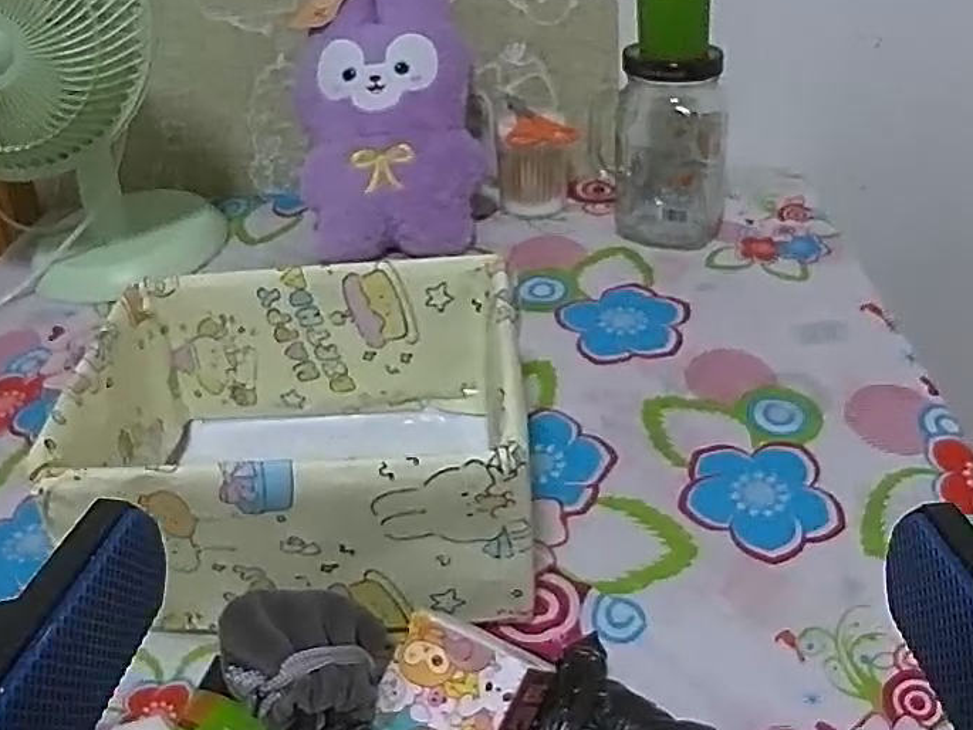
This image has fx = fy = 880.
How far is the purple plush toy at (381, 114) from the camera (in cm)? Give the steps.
True span: about 12.2 cm
Endpoints: (301, 120), (464, 109)
Span in pixels = sqrt((464 - 301)^2 + (120 - 109)^2) = 163 px
Distance from the camera = focal length * true span / span in pixels = 880 * 12.2 / 163 = 65.9 cm
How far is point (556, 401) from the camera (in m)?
0.48
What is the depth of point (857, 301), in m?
0.56
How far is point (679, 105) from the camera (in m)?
0.59
